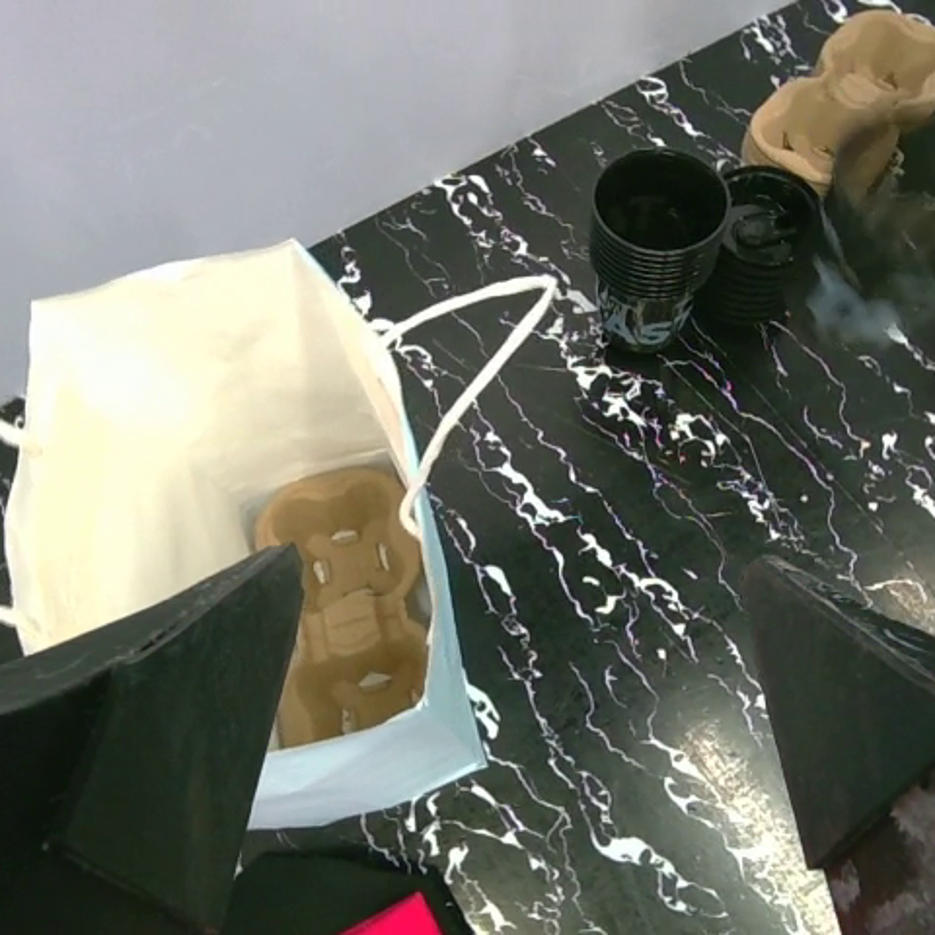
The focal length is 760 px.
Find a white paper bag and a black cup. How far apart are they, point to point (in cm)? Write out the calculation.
White paper bag: pixel (201, 384), depth ~ 38.5 cm
Black cup: pixel (659, 203), depth ~ 53.0 cm
Difference in the image plane ~ 29.4 cm
Depth difference = 53.0 - 38.5 = 14.5 cm
Straight-line distance = sqrt(difference in the image plane**2 + depth difference**2) = sqrt(29.4**2 + 14.5**2) = 32.8 cm
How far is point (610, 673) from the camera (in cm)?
50.4
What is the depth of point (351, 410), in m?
0.463
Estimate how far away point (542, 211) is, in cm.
66.3
